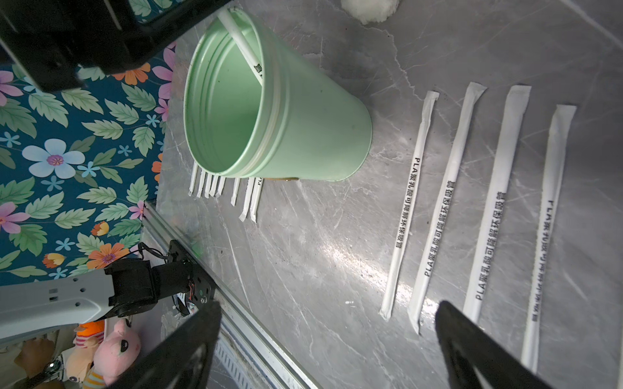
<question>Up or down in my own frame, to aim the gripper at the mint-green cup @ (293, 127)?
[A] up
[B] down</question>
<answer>A</answer>
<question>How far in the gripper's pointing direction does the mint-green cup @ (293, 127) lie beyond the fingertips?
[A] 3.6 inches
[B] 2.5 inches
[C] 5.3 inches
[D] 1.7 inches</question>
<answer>A</answer>
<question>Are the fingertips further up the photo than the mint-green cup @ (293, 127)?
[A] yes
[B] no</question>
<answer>B</answer>
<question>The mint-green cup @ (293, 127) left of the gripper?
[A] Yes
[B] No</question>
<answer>A</answer>
